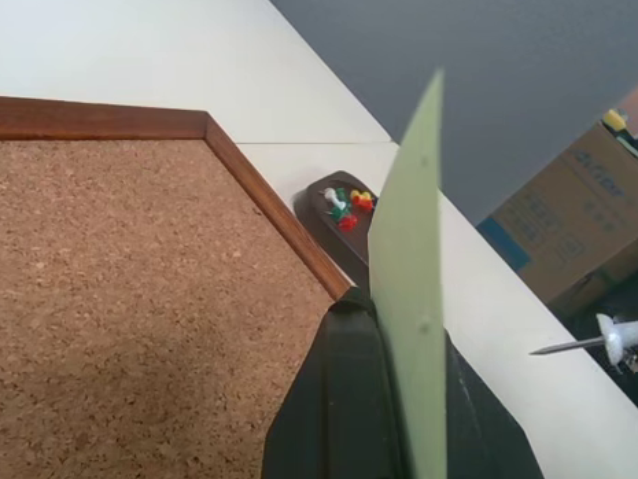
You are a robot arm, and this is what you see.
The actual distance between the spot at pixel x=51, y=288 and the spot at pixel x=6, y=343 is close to 2.3 cm.
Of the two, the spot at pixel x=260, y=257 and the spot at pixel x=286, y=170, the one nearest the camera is the spot at pixel x=260, y=257.
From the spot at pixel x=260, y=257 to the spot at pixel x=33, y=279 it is 9.8 cm.
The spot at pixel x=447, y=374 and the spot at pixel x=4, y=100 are 18.6 cm apart.
